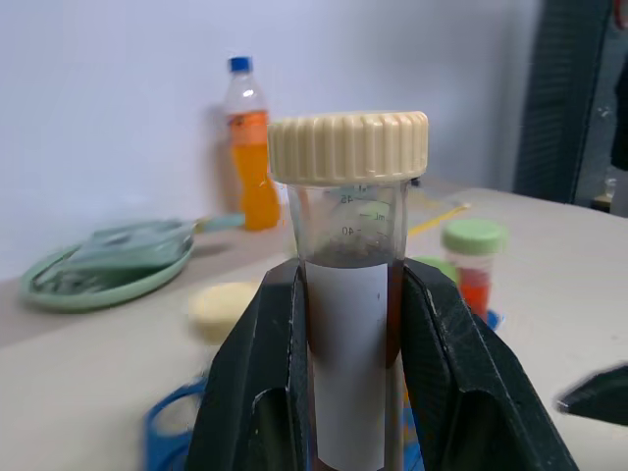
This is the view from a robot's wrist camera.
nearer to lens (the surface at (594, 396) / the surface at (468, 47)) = The surface at (594, 396)
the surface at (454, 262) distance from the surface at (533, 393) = 18.4 cm
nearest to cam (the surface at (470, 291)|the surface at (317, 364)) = The surface at (317, 364)
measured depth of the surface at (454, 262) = 23.4 cm
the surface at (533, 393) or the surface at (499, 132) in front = The surface at (533, 393)
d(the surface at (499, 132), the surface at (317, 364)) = 111.0 cm
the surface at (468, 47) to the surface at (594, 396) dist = 91.7 cm
